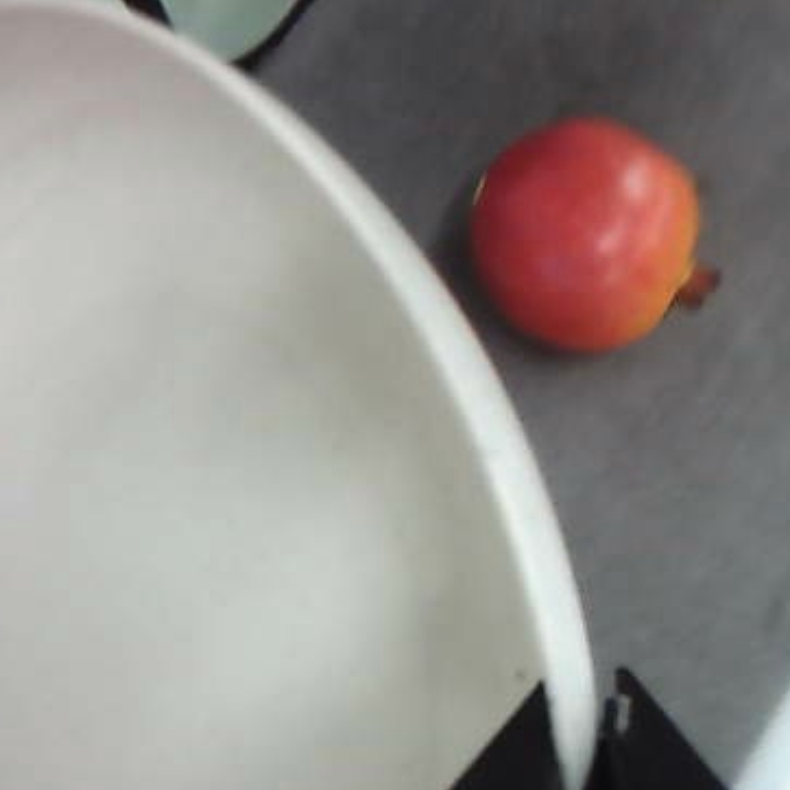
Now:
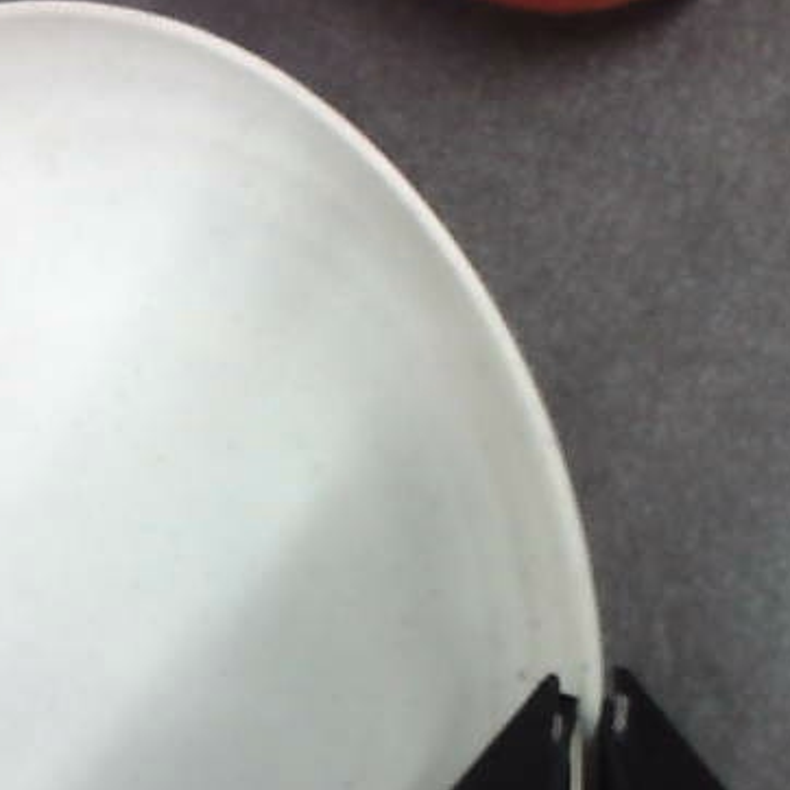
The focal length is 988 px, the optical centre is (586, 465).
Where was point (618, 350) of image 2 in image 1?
[602, 482]
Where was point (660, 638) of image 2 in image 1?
[626, 604]
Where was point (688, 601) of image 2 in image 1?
[637, 588]
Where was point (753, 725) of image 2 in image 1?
[667, 638]
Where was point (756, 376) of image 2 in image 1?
[660, 493]
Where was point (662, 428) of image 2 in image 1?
[622, 515]
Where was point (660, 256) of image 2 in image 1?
[618, 443]
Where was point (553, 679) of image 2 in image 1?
on the gripper
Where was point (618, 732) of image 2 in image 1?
on the gripper
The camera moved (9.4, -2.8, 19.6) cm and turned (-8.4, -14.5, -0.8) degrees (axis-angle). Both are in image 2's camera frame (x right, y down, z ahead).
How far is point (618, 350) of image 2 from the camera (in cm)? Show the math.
In image 1: (602, 482)
Lens distortion: small
Corrected for the turn = (602, 482) rotated by (8.4, 14.5, 0.8) degrees = (861, 336)
Shift in x = 861 - 618 = 243 px
Pixels from centre = 861 - 586 = 275 px
Depth = (focal length * move right - pixels from centre * move ahead) / shift = (988 * 9.4 - 275 * 19.6) / 243 = (9287.2 - 5390) / 243 = 3897.2 / 243 = 16.0 cm
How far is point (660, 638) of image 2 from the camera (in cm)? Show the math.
In image 1: (626, 604)
Lens distortion: small
Corrected for the turn = (626, 604) rotated by (8.4, 14.5, 0.8) degrees = (882, 463)
Shift in x = 882 - 660 = 222 px
Pixels from centre = 882 - 586 = 296 px
Depth = (focal length * move right - pixels from centre * move ahead) / shift = (988 * 9.4 - 296 * 19.6) / 222 = (9287.2 - 5801.6) / 222 = 3485.6 / 222 = 15.7 cm
